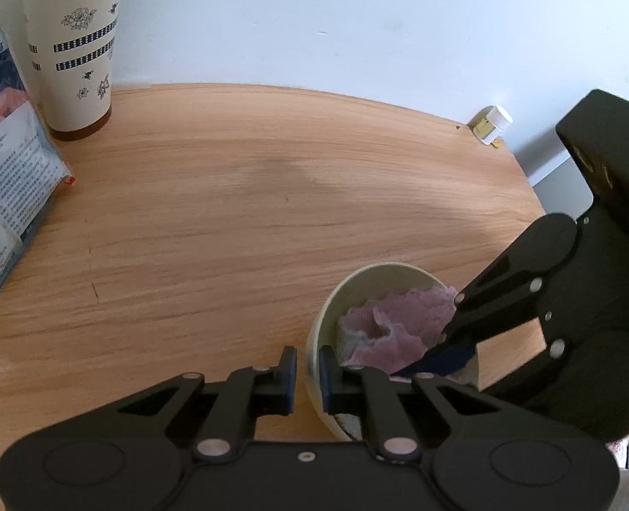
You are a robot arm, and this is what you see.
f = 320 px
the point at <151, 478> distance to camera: 0.04 meters
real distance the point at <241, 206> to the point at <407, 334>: 0.17 meters
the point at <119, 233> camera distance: 0.21 meters
